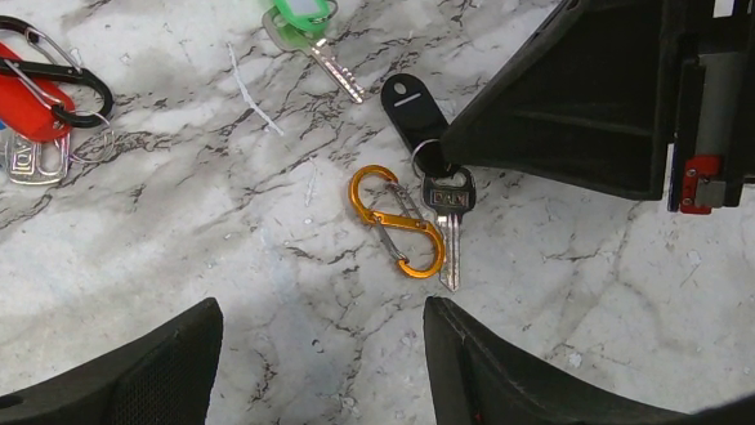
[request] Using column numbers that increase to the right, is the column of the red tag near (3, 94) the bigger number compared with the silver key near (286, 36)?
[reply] no
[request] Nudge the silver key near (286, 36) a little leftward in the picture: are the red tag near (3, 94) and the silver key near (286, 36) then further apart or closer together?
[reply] closer together
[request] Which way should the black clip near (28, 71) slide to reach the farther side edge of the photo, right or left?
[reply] right
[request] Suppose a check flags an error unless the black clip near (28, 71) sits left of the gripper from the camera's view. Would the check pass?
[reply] yes
